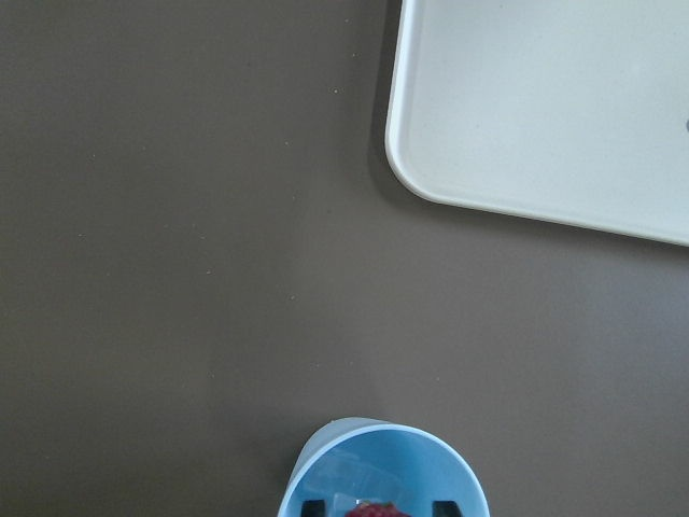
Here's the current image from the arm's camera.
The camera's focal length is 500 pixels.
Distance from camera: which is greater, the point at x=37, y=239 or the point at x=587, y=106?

the point at x=587, y=106

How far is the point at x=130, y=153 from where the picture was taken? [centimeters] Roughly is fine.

26cm

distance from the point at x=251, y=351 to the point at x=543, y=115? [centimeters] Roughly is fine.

22cm

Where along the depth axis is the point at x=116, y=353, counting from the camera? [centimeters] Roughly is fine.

25cm

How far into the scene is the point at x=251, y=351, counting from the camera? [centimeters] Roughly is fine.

26cm

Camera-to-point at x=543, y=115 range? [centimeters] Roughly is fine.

30cm

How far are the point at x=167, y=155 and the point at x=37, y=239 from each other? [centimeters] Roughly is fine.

8cm

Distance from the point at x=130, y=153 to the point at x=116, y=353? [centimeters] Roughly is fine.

10cm

